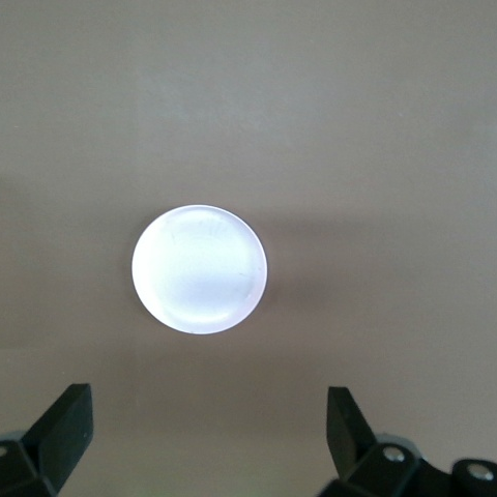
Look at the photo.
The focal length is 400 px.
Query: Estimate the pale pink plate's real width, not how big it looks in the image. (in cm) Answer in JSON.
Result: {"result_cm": 18.8}
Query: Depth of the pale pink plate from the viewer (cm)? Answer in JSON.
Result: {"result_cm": 56.8}
